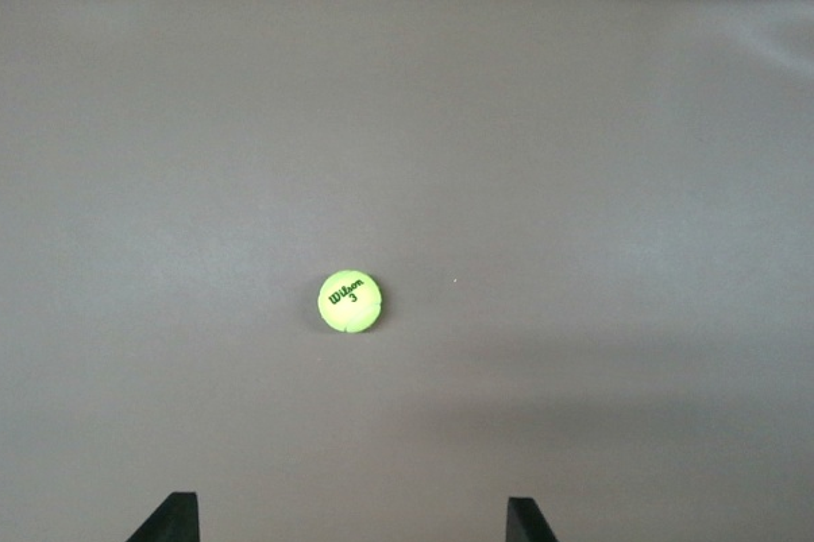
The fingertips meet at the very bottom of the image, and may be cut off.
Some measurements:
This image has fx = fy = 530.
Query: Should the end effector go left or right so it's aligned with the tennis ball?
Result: left
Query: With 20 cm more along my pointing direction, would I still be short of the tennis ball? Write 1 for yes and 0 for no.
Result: 1
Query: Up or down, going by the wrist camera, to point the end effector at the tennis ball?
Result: up
